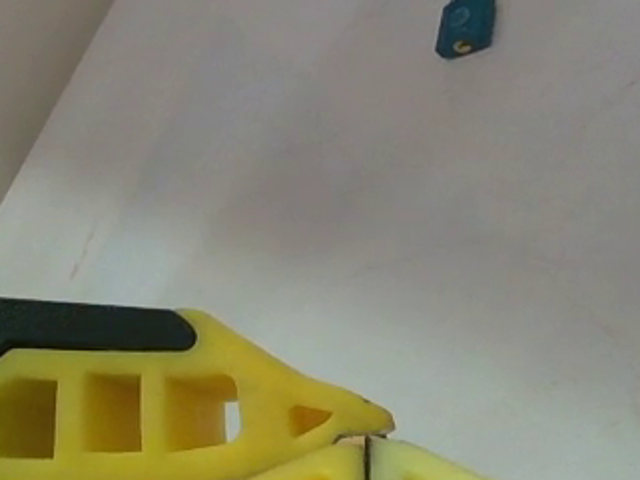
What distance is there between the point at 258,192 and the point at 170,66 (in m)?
0.193

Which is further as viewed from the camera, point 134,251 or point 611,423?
point 134,251

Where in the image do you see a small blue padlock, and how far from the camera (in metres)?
[463, 26], 0.332 metres

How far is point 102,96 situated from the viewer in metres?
0.621

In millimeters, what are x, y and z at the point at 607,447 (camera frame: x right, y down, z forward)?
(83, 59, 223)

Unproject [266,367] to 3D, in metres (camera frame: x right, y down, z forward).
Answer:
(-0.008, 0.019, 0.118)

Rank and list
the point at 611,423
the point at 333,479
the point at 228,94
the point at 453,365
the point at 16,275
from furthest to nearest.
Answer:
the point at 16,275 → the point at 228,94 → the point at 453,365 → the point at 611,423 → the point at 333,479

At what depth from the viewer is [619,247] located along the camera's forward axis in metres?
0.247

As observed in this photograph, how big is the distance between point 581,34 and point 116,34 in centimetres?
46.7

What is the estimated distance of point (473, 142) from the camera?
312 millimetres

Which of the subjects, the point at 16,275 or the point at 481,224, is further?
the point at 16,275

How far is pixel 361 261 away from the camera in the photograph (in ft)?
1.080

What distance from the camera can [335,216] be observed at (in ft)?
1.162

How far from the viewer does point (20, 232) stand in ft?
2.029

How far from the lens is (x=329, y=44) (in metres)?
0.421

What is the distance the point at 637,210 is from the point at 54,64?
607 millimetres

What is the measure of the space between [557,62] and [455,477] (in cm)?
24.9

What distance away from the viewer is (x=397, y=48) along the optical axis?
37.6cm
